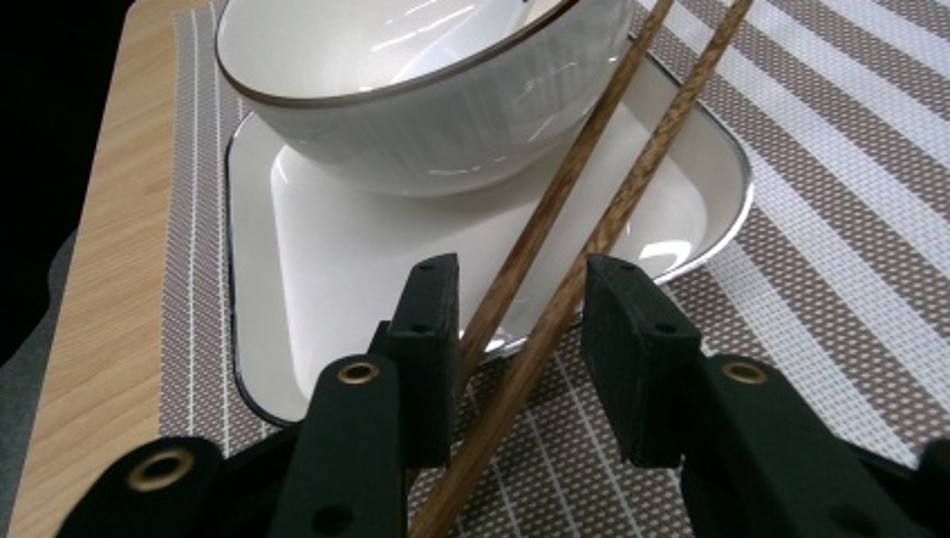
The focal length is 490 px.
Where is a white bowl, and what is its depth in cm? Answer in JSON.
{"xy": [420, 93], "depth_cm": 9.7}
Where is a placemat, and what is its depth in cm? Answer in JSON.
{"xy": [818, 297], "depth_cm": 12.2}
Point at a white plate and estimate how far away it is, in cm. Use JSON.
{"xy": [330, 240], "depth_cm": 17.6}
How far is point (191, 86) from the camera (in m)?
0.269
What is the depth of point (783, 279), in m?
0.127
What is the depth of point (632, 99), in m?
0.165
